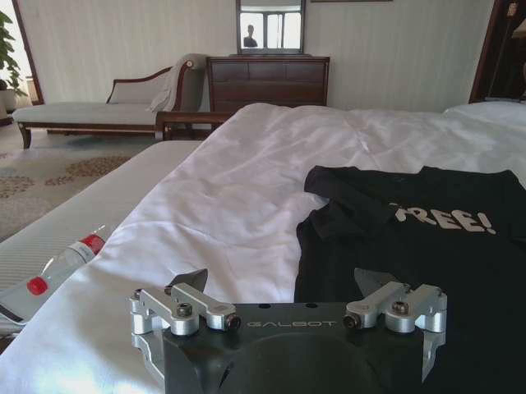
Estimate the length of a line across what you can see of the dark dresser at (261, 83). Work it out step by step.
Real size ~ 112.7 cm
Opposite edges: (209, 83), (326, 83)
Size in pixels = 326 - 209 = 117 px
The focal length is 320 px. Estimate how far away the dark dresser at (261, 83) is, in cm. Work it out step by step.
Depth = focal length * real size / size in pixels = 320 * 112.7 / 117 = 308.2 cm
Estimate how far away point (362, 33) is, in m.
3.28
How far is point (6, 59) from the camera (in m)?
4.49
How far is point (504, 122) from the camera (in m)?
1.31
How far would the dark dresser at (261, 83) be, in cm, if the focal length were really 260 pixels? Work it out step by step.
Depth = focal length * real size / size in pixels = 260 * 112.7 / 117 = 250.4 cm
